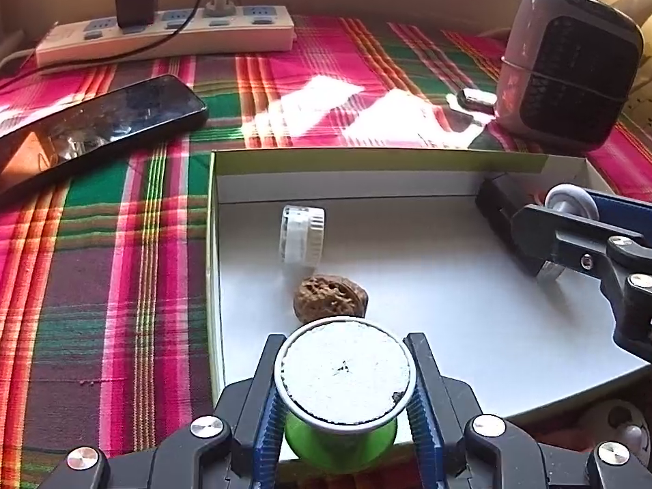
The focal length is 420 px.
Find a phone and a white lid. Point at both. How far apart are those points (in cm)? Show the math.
Phone: pixel (43, 151), depth ≈ 21.3 cm
White lid: pixel (301, 222), depth ≈ 18.2 cm
Difference in the image plane ≈ 17.9 cm
Depth difference = 21.3 − 18.2 = 3.1 cm
Distance = √(difference in the image plane² + depth difference²) = √(17.9² + 3.1²) = 18.2 cm
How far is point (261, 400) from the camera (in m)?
0.088
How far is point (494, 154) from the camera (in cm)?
23.4
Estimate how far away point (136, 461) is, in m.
0.070
